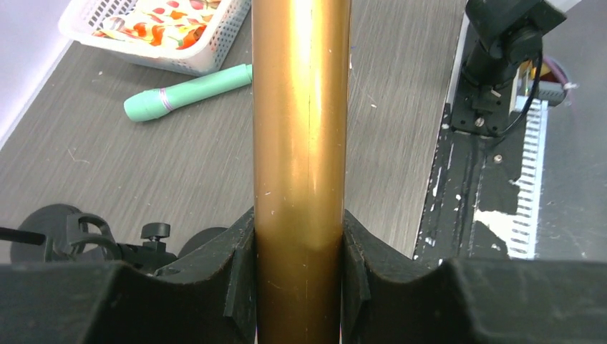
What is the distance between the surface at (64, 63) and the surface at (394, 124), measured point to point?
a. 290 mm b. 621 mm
b. 621 mm
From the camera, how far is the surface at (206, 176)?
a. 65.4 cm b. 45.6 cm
b. 45.6 cm
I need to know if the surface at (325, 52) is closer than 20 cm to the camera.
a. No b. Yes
b. Yes
